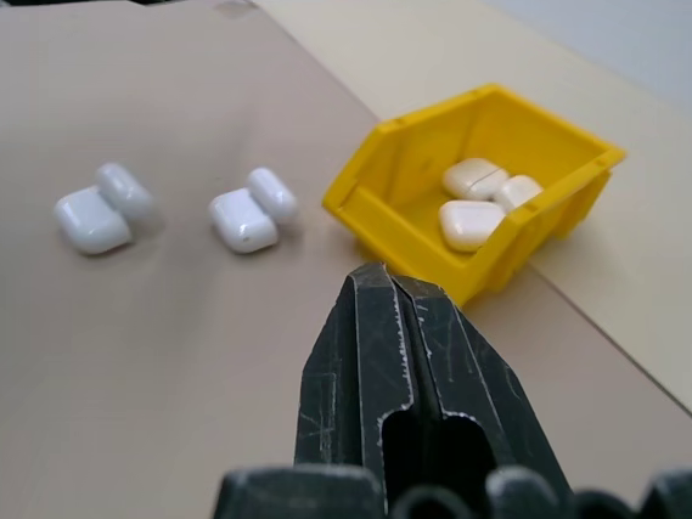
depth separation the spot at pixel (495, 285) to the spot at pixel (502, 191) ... 5.1 cm
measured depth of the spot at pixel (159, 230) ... 29.9 cm
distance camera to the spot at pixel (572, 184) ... 27.3 cm
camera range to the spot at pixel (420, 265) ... 26.8 cm
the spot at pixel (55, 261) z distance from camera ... 27.1 cm
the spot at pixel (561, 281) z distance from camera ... 30.3 cm
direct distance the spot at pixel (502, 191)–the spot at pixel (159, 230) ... 23.1 cm
